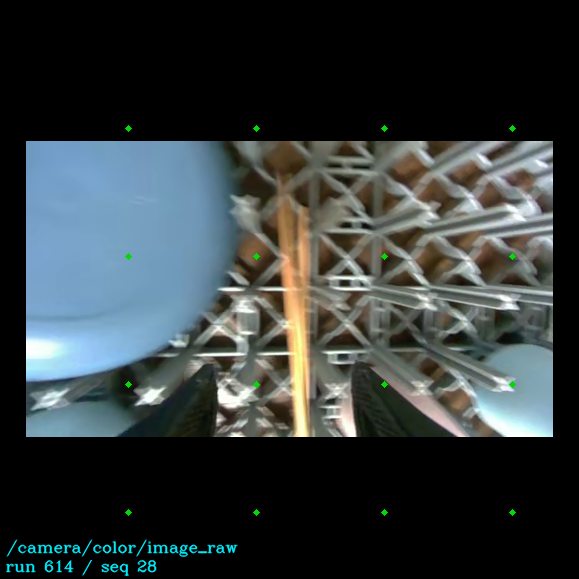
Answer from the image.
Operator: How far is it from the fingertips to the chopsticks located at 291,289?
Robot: 13.7 cm.
